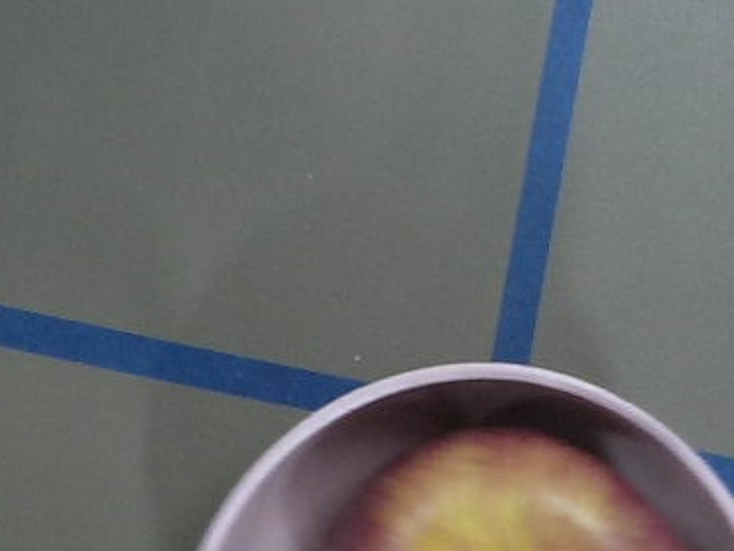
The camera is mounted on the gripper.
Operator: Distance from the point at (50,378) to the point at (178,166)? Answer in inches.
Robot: 2.4 inches
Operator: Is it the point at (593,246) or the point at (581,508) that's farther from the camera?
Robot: the point at (593,246)
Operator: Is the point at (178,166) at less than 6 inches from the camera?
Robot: no
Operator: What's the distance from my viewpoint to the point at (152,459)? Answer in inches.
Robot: 9.3 inches
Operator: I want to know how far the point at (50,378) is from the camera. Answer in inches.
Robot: 9.3 inches
